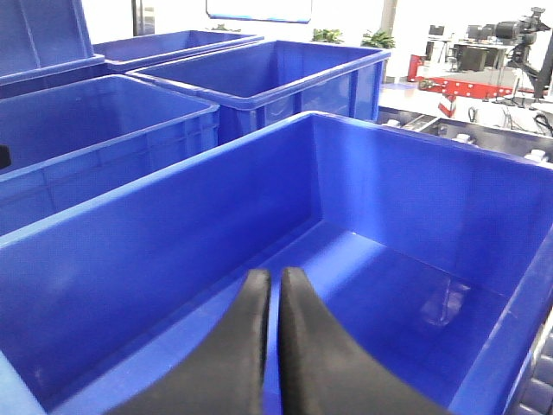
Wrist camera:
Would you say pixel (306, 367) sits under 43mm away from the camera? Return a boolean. False
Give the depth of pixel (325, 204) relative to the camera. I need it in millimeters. I'd estimate 644mm.
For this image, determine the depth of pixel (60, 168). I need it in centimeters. 50.7cm.
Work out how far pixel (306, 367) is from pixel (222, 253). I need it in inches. 18.3in or so.
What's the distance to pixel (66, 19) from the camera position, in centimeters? I'd say 89.1cm.
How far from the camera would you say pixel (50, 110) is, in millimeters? The camera is 791mm from pixel (50, 110).
